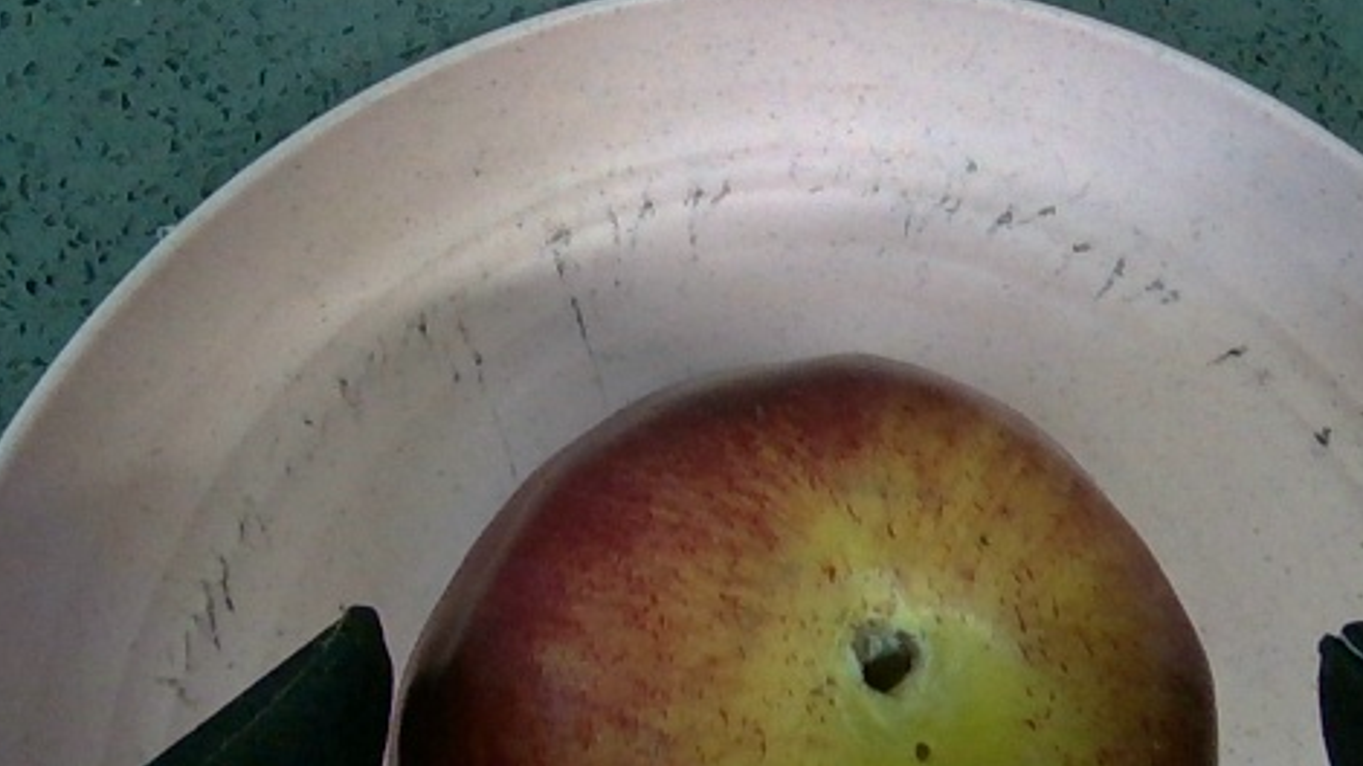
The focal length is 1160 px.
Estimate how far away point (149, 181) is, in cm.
17.5
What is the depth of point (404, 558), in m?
0.157
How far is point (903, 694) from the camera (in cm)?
8.9
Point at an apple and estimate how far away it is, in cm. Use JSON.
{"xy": [801, 718], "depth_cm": 8.5}
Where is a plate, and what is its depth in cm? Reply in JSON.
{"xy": [685, 137], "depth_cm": 17.1}
